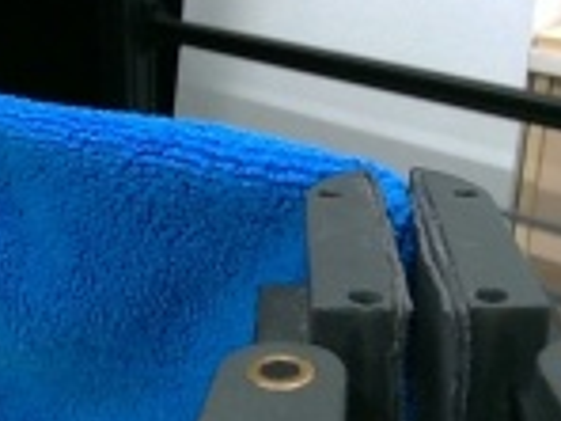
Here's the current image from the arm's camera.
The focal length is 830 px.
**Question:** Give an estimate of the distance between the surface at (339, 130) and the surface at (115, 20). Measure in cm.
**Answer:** 49.4 cm

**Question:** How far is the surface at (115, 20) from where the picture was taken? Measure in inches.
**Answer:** 61.5 in

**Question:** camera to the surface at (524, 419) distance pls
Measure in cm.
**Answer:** 7.5 cm

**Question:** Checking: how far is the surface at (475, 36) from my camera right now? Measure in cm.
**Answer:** 141.8 cm

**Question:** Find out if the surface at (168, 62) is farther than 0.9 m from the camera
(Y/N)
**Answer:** Y

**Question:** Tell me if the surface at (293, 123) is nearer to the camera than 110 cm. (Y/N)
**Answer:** N

